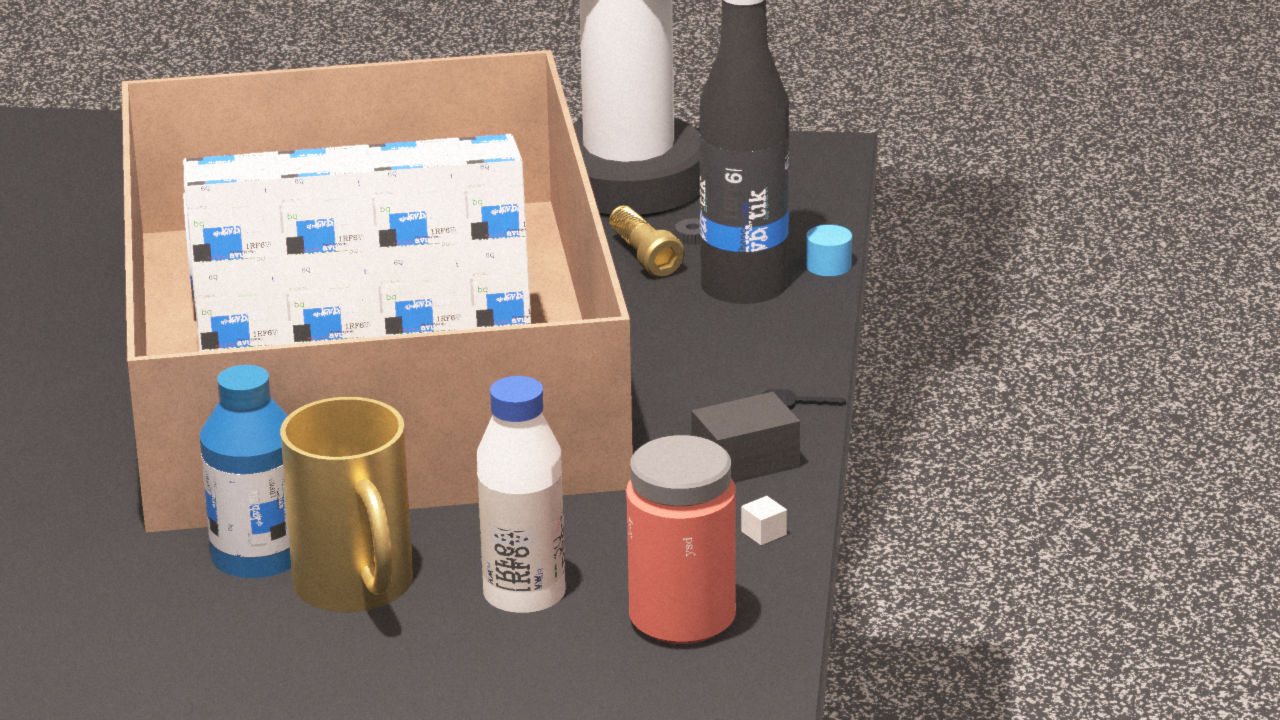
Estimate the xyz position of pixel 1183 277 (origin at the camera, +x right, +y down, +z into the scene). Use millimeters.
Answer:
(611, -93, 3784)

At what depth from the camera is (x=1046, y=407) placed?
353.8 cm

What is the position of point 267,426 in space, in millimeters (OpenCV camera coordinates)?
(-218, 39, 1967)

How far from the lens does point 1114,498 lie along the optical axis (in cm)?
337.8

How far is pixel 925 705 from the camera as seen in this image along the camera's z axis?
3.073 m

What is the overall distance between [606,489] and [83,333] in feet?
1.356

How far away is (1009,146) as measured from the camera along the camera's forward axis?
13.400 ft

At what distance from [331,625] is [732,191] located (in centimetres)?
46.4

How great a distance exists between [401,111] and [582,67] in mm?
134

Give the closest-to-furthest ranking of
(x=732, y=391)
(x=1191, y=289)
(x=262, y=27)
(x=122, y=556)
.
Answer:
(x=122, y=556)
(x=732, y=391)
(x=1191, y=289)
(x=262, y=27)

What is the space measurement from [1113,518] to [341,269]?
4.569 feet

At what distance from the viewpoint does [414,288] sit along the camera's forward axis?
2.149 metres

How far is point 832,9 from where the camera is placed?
445.3cm

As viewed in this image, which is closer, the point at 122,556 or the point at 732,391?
the point at 122,556

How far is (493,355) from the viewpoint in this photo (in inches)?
79.69

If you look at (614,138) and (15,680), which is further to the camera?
(614,138)

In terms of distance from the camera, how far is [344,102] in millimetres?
2363
